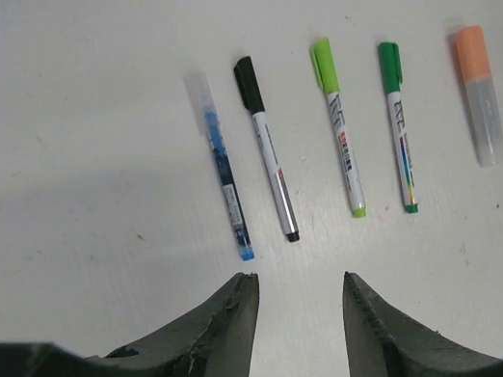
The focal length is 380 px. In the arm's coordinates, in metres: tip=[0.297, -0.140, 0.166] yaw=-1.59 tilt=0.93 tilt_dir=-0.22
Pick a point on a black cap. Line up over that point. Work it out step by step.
Black cap: at (244, 69)
Where the gripper would land: (252, 263)
Gap right in the image: about -0.009 m
Gap up in the image: about 0.143 m
Image right, in the arm's axes = (cos(yaw), sin(yaw)) = (cos(-1.59), sin(-1.59)) = (-0.019, -1.000)
Image up, in the arm's axes = (-sin(yaw), cos(yaw)) = (1.000, -0.019)
Move = gap right * image right + gap up * image up = -0.009 * (-0.019, -1.000) + 0.143 * (1.000, -0.019) = (0.143, 0.006) m
Goal = tip + move = (0.297, -0.140) + (0.143, 0.006) = (0.440, -0.134) m
Length of the move = sqrt(0.143^2 + 0.006^2) = 0.143 m
Lined up already (within 0.02 m)? 0.143 >= 0.02, so no
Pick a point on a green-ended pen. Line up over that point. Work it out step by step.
Green-ended pen: at (387, 48)
Where the gripper would land: (252, 263)
Gap right in the image: about 0.105 m
Gap up in the image: about 0.172 m
Image right, in the arm's axes = (cos(yaw), sin(yaw)) = (cos(-1.59), sin(-1.59)) = (-0.019, -1.000)
Image up, in the arm's axes = (-sin(yaw), cos(yaw)) = (1.000, -0.019)
Move = gap right * image right + gap up * image up = 0.105 * (-0.019, -1.000) + 0.172 * (1.000, -0.019) = (0.170, -0.108) m
Goal = tip + move = (0.297, -0.140) + (0.170, -0.108) = (0.467, -0.248) m
Length of the move = sqrt(0.170^2 + (-0.108)^2) = 0.201 m
Lined up already (within 0.02 m)? 0.201 >= 0.02, so no
